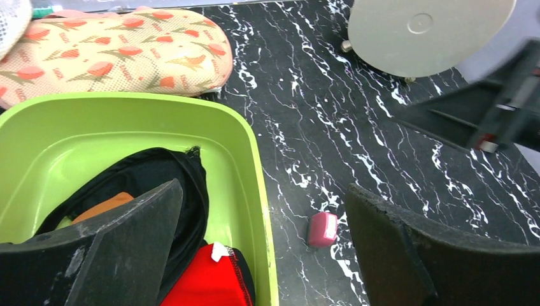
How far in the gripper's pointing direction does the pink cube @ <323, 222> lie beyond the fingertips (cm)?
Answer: 8.2 centimetres.
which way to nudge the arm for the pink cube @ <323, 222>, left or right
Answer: Confirmed: right.
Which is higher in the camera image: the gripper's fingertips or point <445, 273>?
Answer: In the camera image, the gripper's fingertips appear higher than point <445, 273>.
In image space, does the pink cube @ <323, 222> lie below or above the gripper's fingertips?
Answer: In the photo, the pink cube @ <323, 222> is below the gripper's fingertips.
